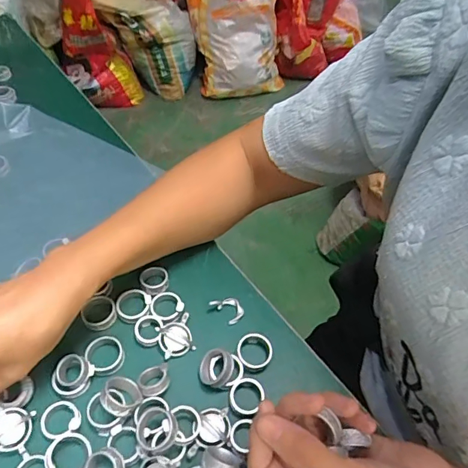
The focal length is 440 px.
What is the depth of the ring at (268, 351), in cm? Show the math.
Edges: (254, 332), (254, 371)
Real span ≈ 3.0 cm
Apparent span = 371 - 332 = 39 px
Depth = focal length * real span / apparent span = 440 * 3.0 / 39 = 33.8 cm
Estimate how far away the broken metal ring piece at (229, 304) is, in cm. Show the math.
Edges: (210, 301), (237, 322)
Real span ≈ 2.8 cm
Apparent span = sqrt((237 - 210)^2 + (322 - 301)^2) = 34 px
Depth = focal length * real span / apparent span = 440 * 2.8 / 34 = 36.2 cm
